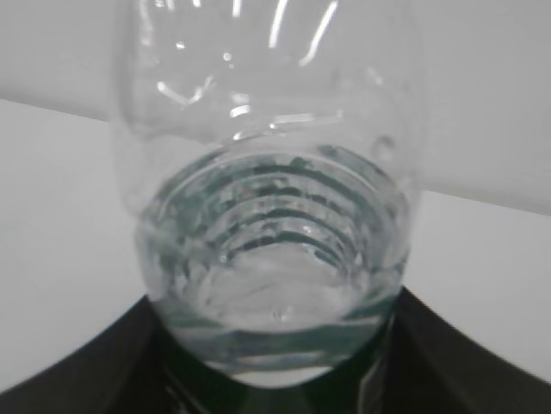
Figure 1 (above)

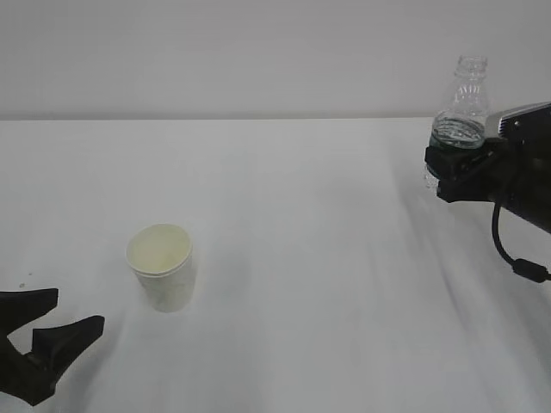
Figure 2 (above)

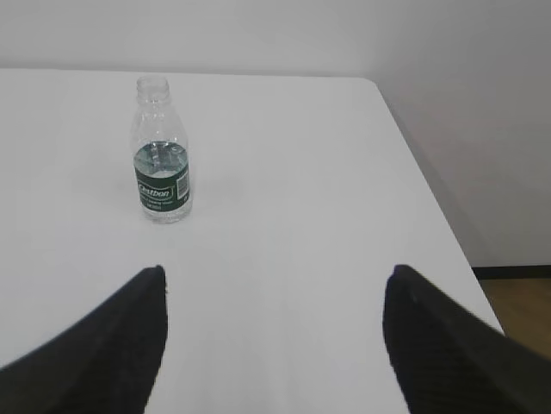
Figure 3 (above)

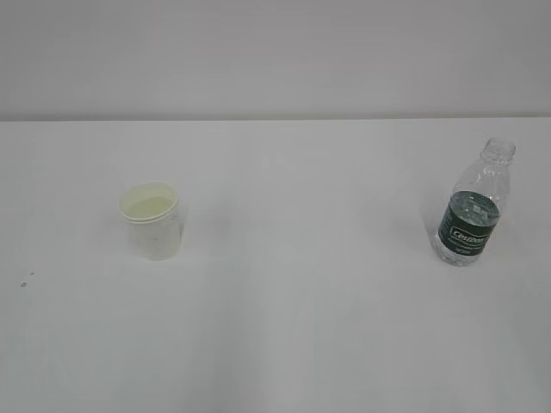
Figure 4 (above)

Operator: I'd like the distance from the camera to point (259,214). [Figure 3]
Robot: 49.9 centimetres.
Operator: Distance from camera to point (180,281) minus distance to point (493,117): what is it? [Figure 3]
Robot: -44.9 centimetres.
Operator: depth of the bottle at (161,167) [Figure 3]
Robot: 42.8 centimetres.
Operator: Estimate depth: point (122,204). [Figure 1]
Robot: 35.9 centimetres.
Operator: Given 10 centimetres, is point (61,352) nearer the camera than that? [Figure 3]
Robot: Yes.
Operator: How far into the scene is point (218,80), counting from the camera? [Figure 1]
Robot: 32.3 centimetres.
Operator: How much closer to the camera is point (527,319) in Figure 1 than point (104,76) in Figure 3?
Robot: 41.8 centimetres.
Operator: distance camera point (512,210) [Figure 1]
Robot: 37.8 centimetres.
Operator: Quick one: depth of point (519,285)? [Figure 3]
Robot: 140.7 centimetres.
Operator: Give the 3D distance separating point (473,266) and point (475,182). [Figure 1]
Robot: 9.5 centimetres.
